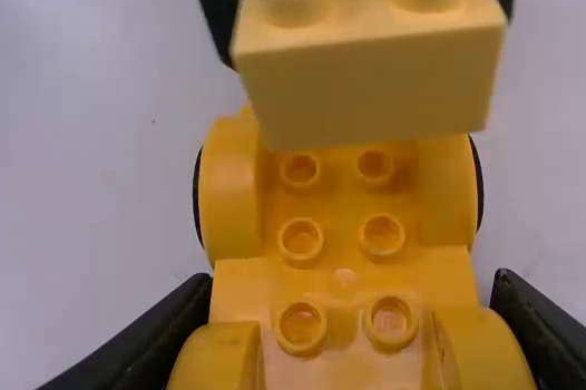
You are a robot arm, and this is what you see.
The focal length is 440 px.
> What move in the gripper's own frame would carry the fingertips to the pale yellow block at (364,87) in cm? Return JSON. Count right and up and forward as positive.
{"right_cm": 0.1, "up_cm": 5.4, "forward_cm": -1.8}
